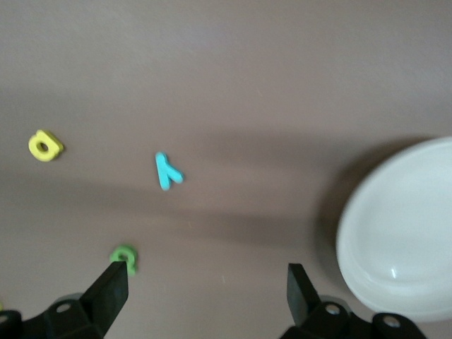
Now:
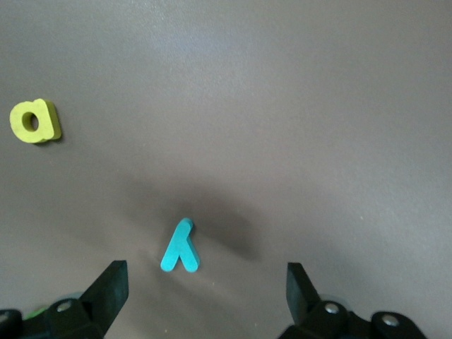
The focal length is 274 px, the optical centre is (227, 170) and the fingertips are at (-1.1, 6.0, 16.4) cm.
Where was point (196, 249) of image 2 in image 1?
[176, 167]
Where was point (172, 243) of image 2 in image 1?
[159, 169]
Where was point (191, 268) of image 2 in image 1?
[178, 180]
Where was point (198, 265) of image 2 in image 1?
[182, 177]
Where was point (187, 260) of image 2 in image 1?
[173, 176]
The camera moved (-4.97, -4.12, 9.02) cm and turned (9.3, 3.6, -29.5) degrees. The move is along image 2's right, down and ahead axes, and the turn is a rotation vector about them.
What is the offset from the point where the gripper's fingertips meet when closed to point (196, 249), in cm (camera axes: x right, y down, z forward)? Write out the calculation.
Match in image 1: (176, 167)
Lens distortion: small
With the camera's turn undone = (176, 167) rotated by (-9.3, -3.6, 29.5) degrees = (155, 180)
Disparity in y = 180 - 249 = -69 px
Pixels from centre = 180 - 170 = 10 px
Depth = (focal length * move down - pixels from centre * move ahead) / disparity = (274 * (-4.12) - 10 * 9.02) / (-69) = (-1128.88 - 90.2) / (-69) = -1219.08 / (-69) = 17.7 cm
Right of the camera = (x - centre x) * depth / focal length = (196 - 227) * 17.7 / 274 = -2.0 cm
Down from the camera = (y - centre y) * depth / focal length = (249 - 170) * 17.7 / 274 = 5.1 cm
Offset = (right, down, depth) - fingertips = (-2.0, 5.1, 17.7) - (-1.1, 6.0, 16.4) = (-0.9, -0.9, 1.3) cm
Between the fingers? maybe
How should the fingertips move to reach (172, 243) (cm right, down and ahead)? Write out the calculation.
Match in image 1: (159, 169)
Lens distortion: small
With the camera's turn undone = (159, 169) rotated by (-9.3, -3.6, 29.5) degrees = (139, 174)
Disparity in y = 174 - 243 = -69 px
Pixels from centre = 174 - 170 = 4 px
Depth = (focal length * move down - pixels from centre * move ahead) / disparity = (274 * (-4.12) - 4 * 9.02) / (-69) = (-1128.88 - 36.08) / (-69) = -1164.96 / (-69) = 16.9 cm
Right of the camera = (x - centre x) * depth / focal length = (172 - 227) * 16.9 / 274 = -3.4 cm
Down from the camera = (y - centre y) * depth / focal length = (243 - 170) * 16.9 / 274 = 4.5 cm
Offset = (right, down, depth) - fingertips = (-3.4, 4.5, 16.9) - (-1.1, 6.0, 16.4) = (-2.3, -1.5, 0.5) cm
Between the fingers? maybe
